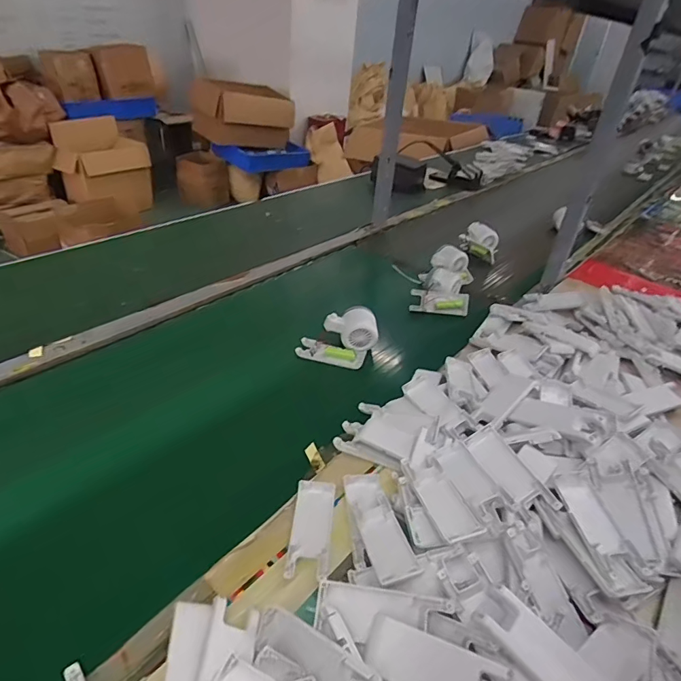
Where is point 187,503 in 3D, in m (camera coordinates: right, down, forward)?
(-0.184, 0.197, 0.552)

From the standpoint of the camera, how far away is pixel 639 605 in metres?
0.410

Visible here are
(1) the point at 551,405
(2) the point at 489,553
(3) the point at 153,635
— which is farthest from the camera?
(1) the point at 551,405

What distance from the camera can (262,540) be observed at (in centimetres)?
44.4

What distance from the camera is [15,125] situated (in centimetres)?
227.9

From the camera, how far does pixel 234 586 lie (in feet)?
1.333

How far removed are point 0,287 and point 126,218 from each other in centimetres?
182.5

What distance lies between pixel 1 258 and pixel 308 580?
2605 millimetres

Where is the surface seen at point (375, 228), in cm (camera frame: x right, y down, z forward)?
(8.7, -27.8, 113.7)

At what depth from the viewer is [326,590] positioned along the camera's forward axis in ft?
1.201

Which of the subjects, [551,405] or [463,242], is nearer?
[551,405]

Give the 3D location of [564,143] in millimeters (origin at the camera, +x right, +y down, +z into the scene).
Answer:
(1133, -999, 2314)

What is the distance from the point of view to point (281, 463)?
616 mm

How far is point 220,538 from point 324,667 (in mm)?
257

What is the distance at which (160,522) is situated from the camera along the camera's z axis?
528mm

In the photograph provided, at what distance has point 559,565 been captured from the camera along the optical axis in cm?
42.0

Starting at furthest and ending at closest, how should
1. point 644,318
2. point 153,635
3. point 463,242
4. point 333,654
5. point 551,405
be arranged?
point 463,242, point 644,318, point 551,405, point 153,635, point 333,654

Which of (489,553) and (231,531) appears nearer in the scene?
(489,553)

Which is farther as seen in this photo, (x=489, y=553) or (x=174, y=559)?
(x=174, y=559)

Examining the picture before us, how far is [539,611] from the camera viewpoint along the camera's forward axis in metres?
0.381

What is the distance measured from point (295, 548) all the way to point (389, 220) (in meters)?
0.946

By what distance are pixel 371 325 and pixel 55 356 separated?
0.463 meters
